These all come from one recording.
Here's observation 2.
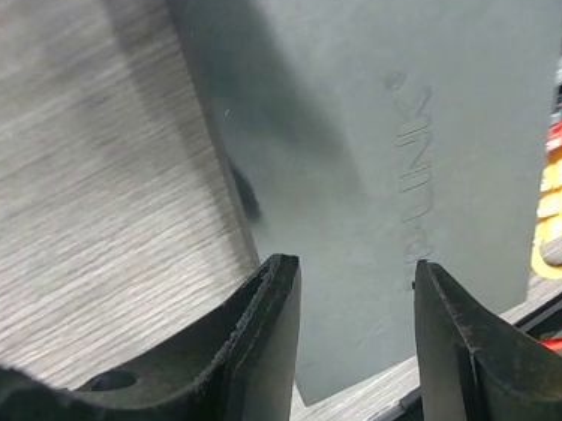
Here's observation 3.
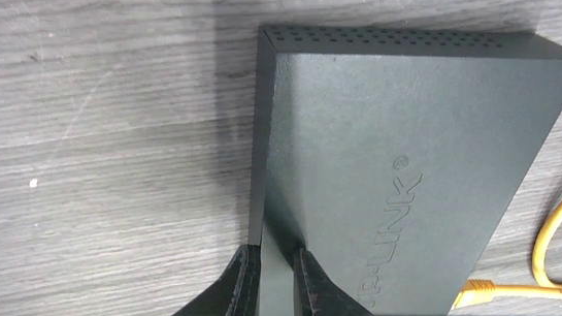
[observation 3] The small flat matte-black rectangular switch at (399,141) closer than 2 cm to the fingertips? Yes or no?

No.

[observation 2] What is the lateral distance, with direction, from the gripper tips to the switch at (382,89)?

0.7 cm right.

